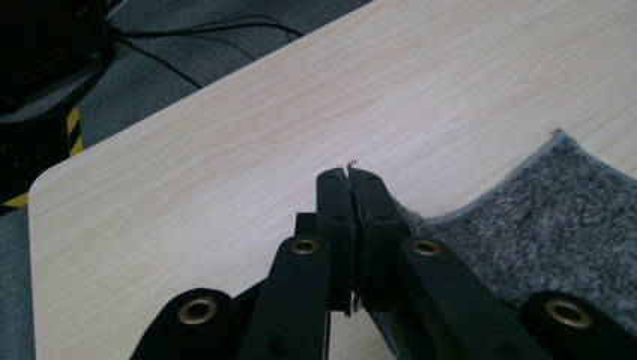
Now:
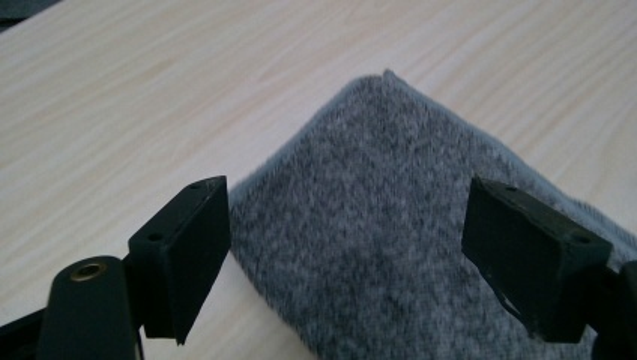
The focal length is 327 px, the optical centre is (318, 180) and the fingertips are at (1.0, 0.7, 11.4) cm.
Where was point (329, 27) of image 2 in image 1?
[507, 84]
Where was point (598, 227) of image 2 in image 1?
out of view
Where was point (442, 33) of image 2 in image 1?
[610, 97]
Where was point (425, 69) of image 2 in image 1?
[595, 126]
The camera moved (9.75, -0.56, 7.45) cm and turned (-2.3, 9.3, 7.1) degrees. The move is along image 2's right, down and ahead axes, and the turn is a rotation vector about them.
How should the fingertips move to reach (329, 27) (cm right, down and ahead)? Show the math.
Match in image 1: (507, 84)
Lens distortion: small
Without the rotation = (507, 84) rotated by (2.3, -9.3, -7.1) degrees = (431, 59)
Disparity in x = 431 - 329 = 102 px
Pixels from centre = 431 - 318 = 113 px
Depth = (focal length * move right - pixels from centre * move ahead) / disparity = (327 * 9.75 - 113 * 7.45) / 102 = (3188.25 - 841.85) / 102 = 2346.4 / 102 = 23.0 cm
Right of the camera = (x - centre x) * depth / focal length = (329 - 318) * 23.0 / 327 = 0.8 cm
Down from the camera = (y - centre y) * depth / focal length = (27 - 180) * 23.0 / 327 = -10.8 cm
From the fingertips = (right, down, depth) - fingertips = (0.8, -10.8, 23.0) - (1.0, 0.7, 11.4) = (-0.2, -11.5, 11.6) cm
Would the fingertips close on that exact spot? no
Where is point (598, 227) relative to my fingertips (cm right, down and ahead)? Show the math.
Match in image 1: out of view, so can't triangulate
Estimated depth ≈ 16.3 cm
Right of the camera ≈ 14.1 cm
Down from the camera ≈ 2.4 cm
From the fingertips = (right, down, depth) - fingertips = (14.1, 2.4, 16.3) - (1.0, 0.7, 11.4) = (13.1, 1.7, 4.9) cm
Would the fingertips close on that exact spot? no
